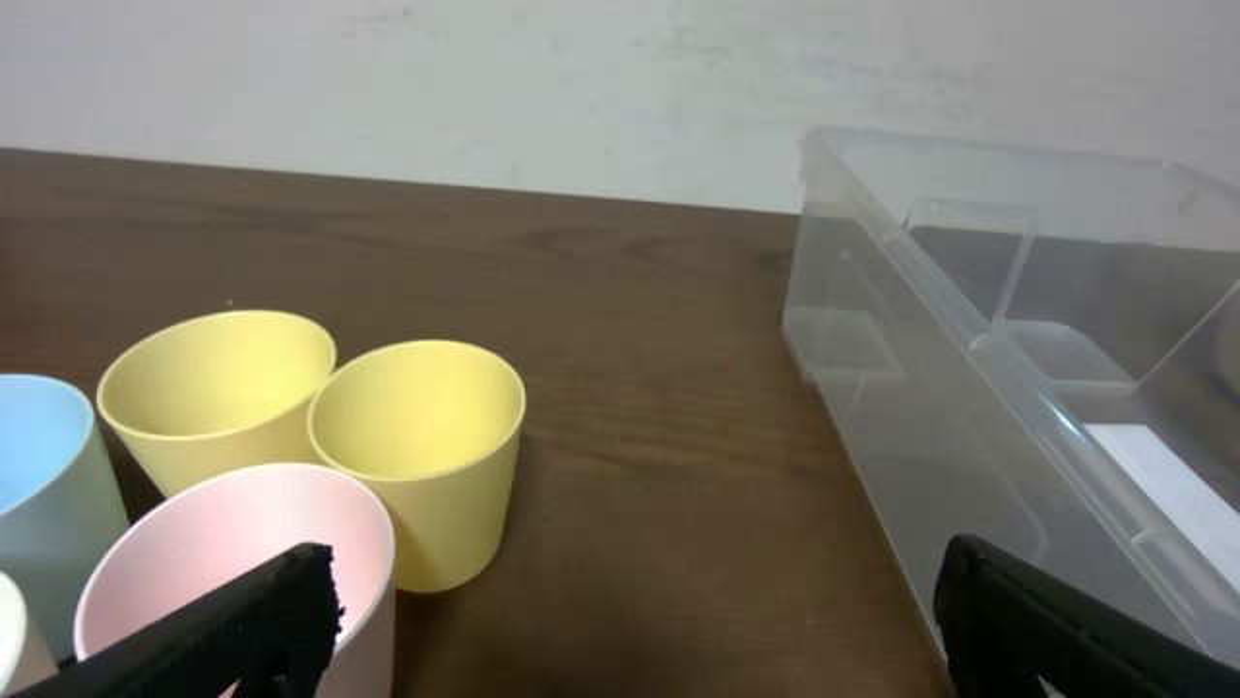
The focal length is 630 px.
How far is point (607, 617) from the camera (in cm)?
26.3
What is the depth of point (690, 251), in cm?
53.8
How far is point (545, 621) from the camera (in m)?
0.259
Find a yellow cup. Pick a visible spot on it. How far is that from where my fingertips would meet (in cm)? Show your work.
Where the fingertips would meet: pixel (618, 573), depth ~ 9.5 cm
Yellow cup: pixel (419, 408), depth ~ 27.4 cm
Forward = object depth - fingertip depth = 27.4 - 9.5 = 17.9 cm
Right of the fingertips ~ -8.9 cm
Down from the fingertips ~ -0.9 cm
Distance = sqrt(forward**2 + right**2 + down**2) = sqrt(17.9**2 + (-8.9)**2 + (-0.9)**2) = 20.0 cm
